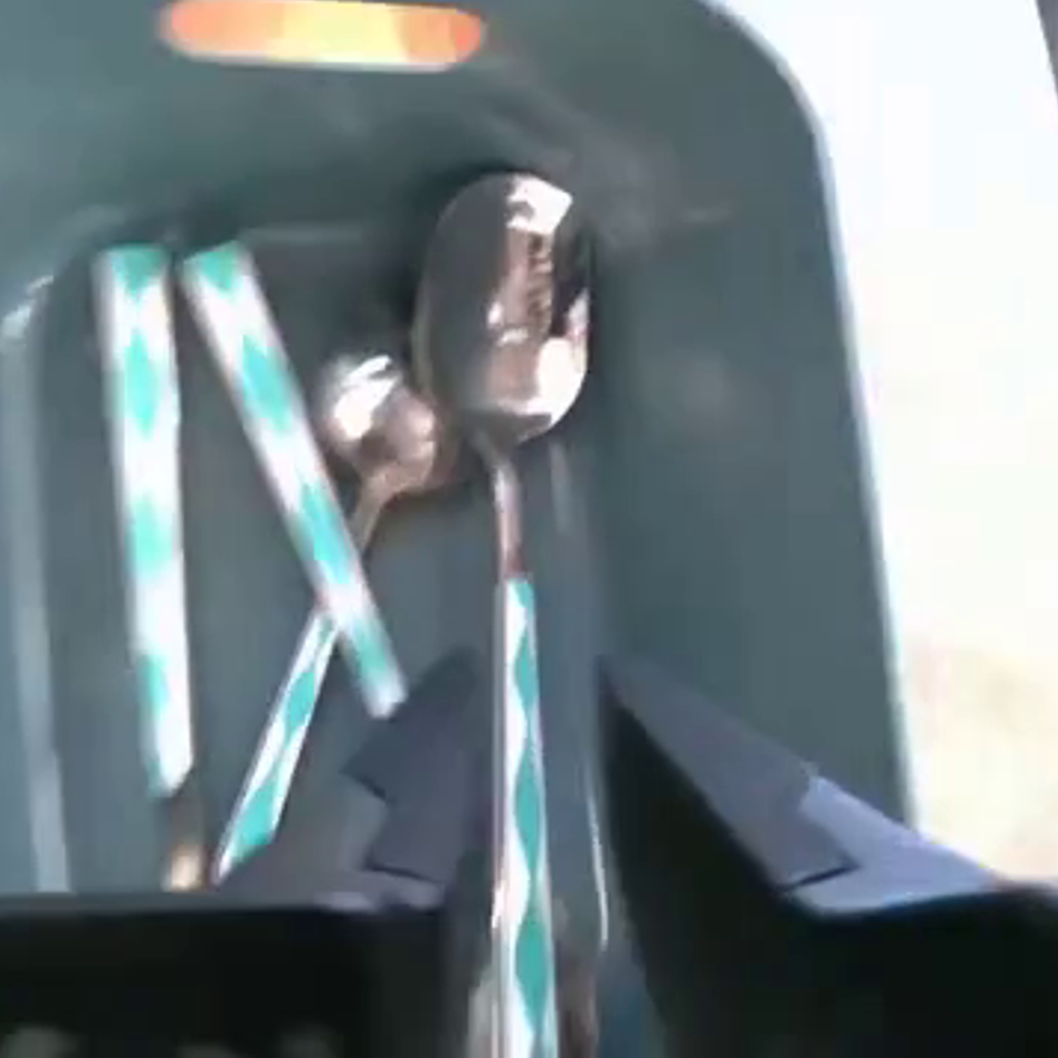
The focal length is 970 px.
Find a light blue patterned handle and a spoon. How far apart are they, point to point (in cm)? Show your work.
Light blue patterned handle: pixel (131, 271), depth ≈ 16.6 cm
Spoon: pixel (374, 419), depth ≈ 17.7 cm
Offset in the image plane ≈ 4.8 cm
Depth offset = 17.7 - 16.6 = 1.1 cm
Straight-line distance = sqrt(offset in the image plane^2 + depth offset^2) = sqrt(4.8^2 + 1.1^2) = 4.9 cm
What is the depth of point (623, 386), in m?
0.185
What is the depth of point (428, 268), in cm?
17.5
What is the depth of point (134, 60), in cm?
13.2
